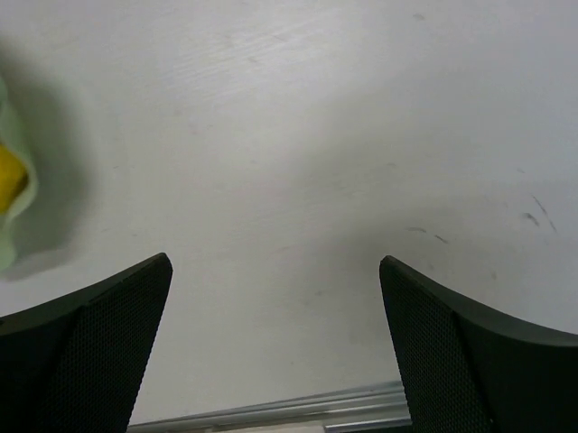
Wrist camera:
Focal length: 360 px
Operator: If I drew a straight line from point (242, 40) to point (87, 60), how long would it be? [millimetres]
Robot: 137
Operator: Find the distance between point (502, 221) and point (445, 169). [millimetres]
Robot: 63
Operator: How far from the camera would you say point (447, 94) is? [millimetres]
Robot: 262
